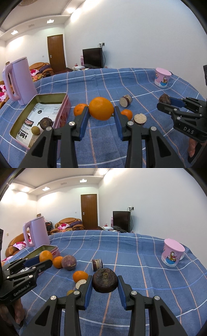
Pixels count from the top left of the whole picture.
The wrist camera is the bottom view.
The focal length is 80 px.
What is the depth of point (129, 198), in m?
1.330
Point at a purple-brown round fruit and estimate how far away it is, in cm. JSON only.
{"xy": [69, 262], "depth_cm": 21.7}
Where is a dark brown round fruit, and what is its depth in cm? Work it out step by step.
Pixel: (104, 280)
Edge pixels: (104, 267), (104, 293)
Apparent size = 293 - 267 = 26 px
True size ~ 3.7 cm
Depth = focal length * true size / apparent size = 80 * 3.7 / 26 = 11.4 cm
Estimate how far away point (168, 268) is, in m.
0.220
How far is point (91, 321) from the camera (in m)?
0.109
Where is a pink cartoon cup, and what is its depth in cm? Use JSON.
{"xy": [172, 254], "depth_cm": 20.7}
